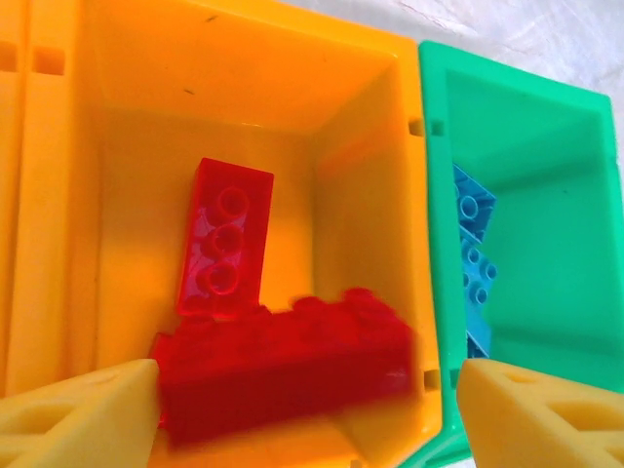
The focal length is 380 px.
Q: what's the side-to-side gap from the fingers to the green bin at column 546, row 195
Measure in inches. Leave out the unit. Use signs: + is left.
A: -5.2
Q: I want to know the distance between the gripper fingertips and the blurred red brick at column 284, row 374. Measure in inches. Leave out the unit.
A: 0.3
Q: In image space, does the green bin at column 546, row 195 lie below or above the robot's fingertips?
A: above
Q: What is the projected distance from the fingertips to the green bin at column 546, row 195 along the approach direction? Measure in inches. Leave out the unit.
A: 5.1
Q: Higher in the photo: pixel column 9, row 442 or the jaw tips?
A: the jaw tips
